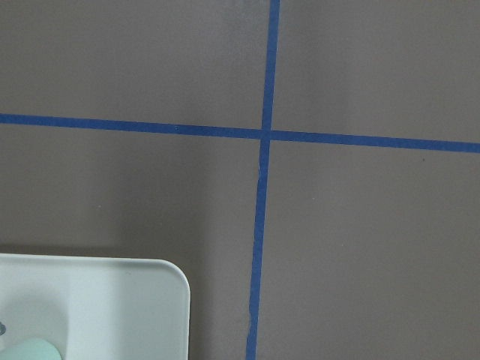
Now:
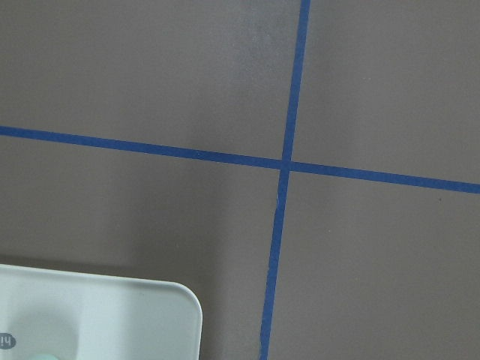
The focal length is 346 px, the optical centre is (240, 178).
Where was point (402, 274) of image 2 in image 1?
[388, 237]
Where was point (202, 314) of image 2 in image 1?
[189, 289]
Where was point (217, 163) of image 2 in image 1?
[195, 136]
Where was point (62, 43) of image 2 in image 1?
[26, 21]
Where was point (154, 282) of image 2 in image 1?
[140, 260]
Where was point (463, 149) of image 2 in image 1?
[446, 107]
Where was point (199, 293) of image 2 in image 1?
[186, 269]
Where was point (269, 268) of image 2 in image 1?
[255, 240]
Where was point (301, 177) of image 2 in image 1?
[282, 146]
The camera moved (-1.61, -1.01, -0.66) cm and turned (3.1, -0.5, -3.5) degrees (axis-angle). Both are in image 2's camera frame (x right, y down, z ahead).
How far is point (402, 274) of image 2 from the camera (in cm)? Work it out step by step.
Same point in image 1: (388, 237)
Lens distortion: small
With the camera's turn undone = (388, 237) rotated by (-3.1, 0.5, 3.5) degrees = (389, 266)
Shift in x = 389 - 402 = -13 px
Pixels from centre = 389 - 240 = 149 px
Depth = (focal length * move right - pixels from centre * move ahead) / shift = (346 * (-1.61) - 149 * (-0.66)) / (-13) = (-557.06 - (-98.34)) / (-13) = -458.72 / (-13) = 35.3 cm
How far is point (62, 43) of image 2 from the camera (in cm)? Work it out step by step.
Same point in image 1: (26, 21)
Lens distortion: small
With the camera's turn undone = (26, 21) rotated by (-3.1, 0.5, 3.5) degrees = (44, 32)
Shift in x = 44 - 62 = -18 px
Pixels from centre = 44 - 240 = -196 px
Depth = (focal length * move right - pixels from centre * move ahead) / shift = (346 * (-1.61) - (-196) * (-0.66)) / (-18) = (-557.06 - 129.36) / (-18) = -686.42 / (-18) = 38.1 cm
